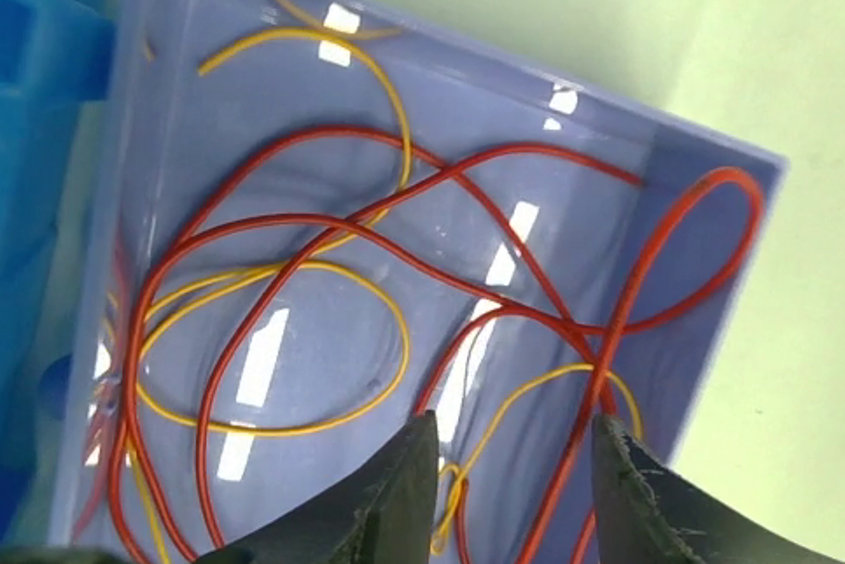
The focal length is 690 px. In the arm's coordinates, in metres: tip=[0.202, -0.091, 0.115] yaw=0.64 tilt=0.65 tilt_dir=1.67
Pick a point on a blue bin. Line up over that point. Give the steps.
Blue bin: at (34, 28)
Going straight down, the gripper lands at: (407, 302)
Offset right in the picture: about -0.071 m
Offset up in the picture: about 0.077 m
Picture right, in the arm's axes = (cos(yaw), sin(yaw)) = (cos(0.64), sin(0.64)) = (0.802, 0.597)
Picture up, in the arm's axes = (-sin(yaw), cos(yaw)) = (-0.597, 0.802)
Move = offset right * picture right + offset up * picture up = -0.071 * (0.802, 0.597) + 0.077 * (-0.597, 0.802) = (-0.103, 0.019) m
Target = tip + move = (0.202, -0.091) + (-0.103, 0.019) = (0.099, -0.072) m
Length of the move = sqrt((-0.103)^2 + 0.019^2) = 0.105 m
Lined up already (within 0.02 m)? 0.105 >= 0.02, so no
